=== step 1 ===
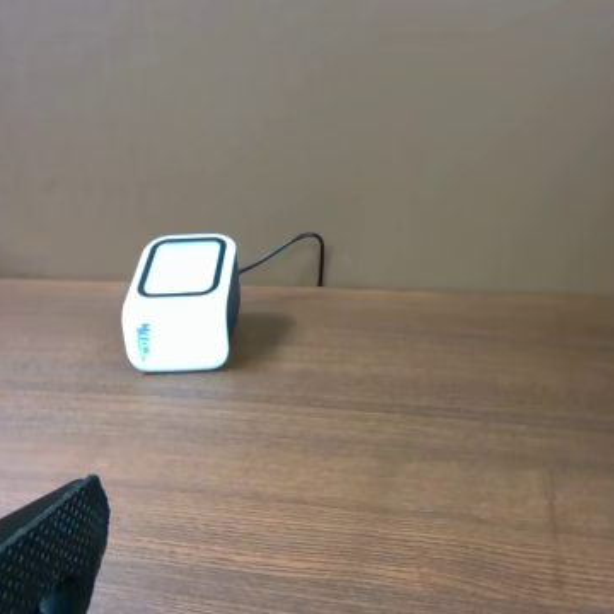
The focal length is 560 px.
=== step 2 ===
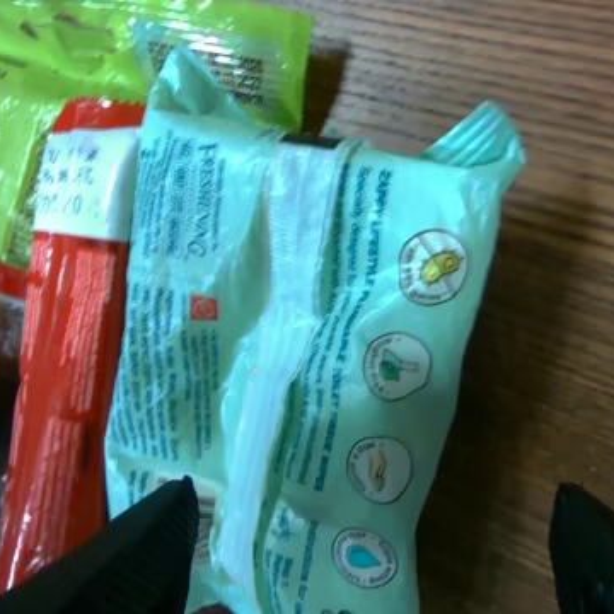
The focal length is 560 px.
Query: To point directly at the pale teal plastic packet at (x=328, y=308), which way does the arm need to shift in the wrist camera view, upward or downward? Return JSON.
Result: {"estimate": "up"}
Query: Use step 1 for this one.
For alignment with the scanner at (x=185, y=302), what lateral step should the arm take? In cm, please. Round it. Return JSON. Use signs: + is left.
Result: {"left_cm": 16}
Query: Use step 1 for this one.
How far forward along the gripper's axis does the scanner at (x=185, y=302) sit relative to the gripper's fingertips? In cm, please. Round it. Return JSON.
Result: {"estimate_cm": 35}
